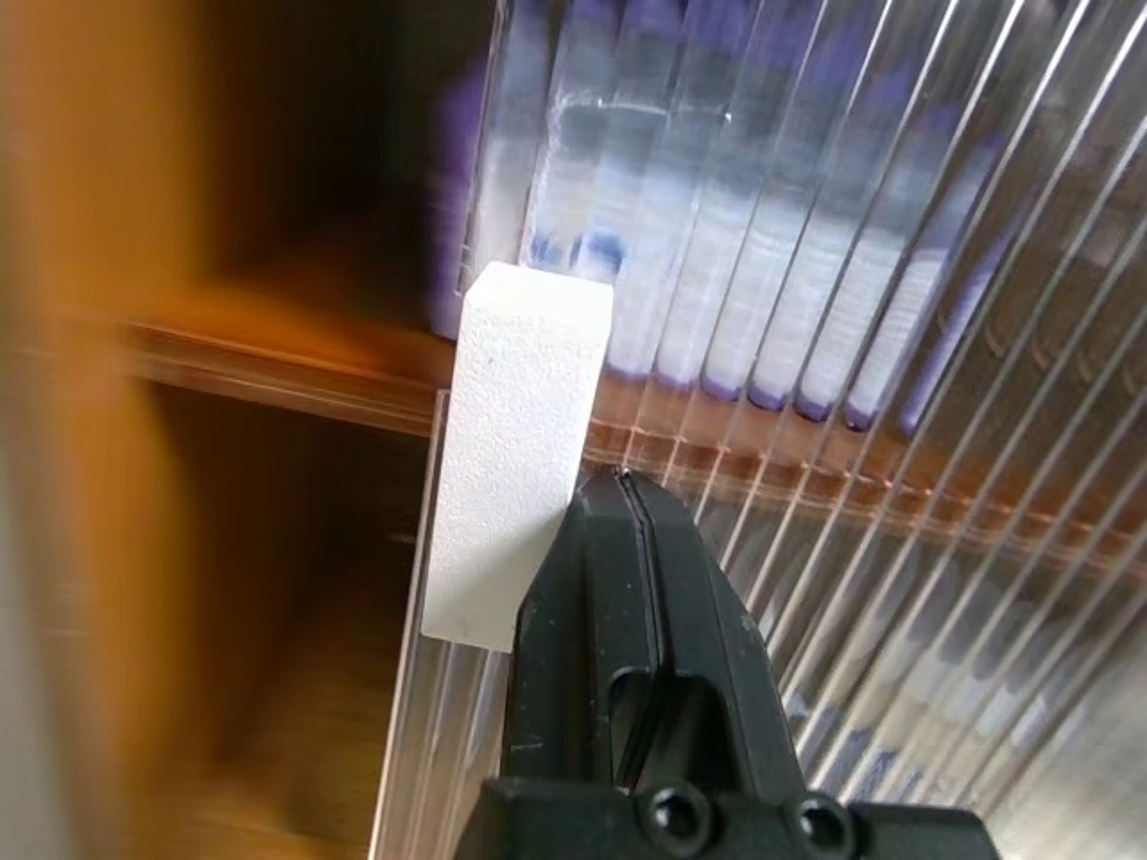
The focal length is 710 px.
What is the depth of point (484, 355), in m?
0.10
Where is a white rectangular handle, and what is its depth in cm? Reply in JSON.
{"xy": [517, 448], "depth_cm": 9.4}
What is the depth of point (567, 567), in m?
0.08
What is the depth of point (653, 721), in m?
0.07
